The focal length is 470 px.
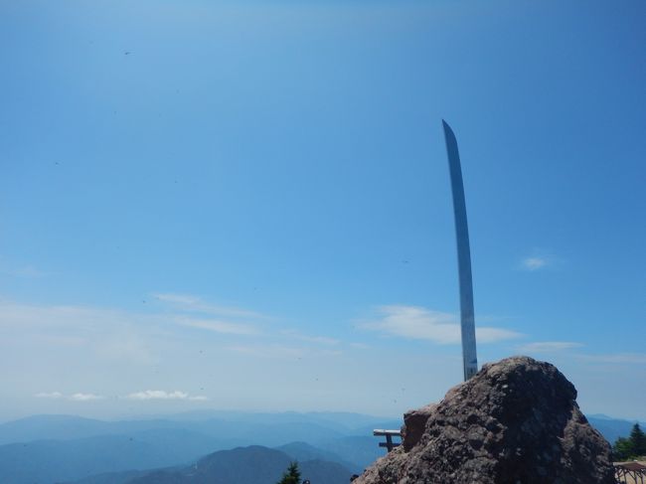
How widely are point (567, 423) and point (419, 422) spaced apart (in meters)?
2.87

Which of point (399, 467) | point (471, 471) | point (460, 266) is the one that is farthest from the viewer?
point (460, 266)

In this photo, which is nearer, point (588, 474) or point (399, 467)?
point (588, 474)

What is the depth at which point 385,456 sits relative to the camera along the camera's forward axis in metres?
10.3

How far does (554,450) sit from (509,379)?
1.27m

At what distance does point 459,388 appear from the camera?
29.4ft

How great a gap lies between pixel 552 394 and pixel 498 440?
166cm

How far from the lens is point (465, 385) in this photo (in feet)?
29.2

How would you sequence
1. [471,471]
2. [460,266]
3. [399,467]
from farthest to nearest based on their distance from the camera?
[460,266]
[399,467]
[471,471]

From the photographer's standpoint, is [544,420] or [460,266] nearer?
[544,420]

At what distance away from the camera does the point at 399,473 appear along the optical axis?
8695 millimetres

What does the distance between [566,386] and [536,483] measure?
91.9 inches

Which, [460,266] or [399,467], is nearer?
[399,467]

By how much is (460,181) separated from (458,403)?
34.9 feet

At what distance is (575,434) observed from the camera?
7.97 m

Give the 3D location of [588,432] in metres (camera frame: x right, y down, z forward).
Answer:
(4.58, 3.29, 8.16)

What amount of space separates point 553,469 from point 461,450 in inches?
54.9

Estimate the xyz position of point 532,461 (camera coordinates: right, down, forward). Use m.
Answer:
(3.32, 3.49, 7.52)

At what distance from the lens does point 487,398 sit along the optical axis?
325 inches

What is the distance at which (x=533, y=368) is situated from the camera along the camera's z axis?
8711 mm

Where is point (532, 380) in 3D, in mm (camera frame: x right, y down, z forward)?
(3758, 2482, 8508)

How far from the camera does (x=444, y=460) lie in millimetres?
7812

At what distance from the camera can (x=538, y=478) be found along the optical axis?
7.38 m
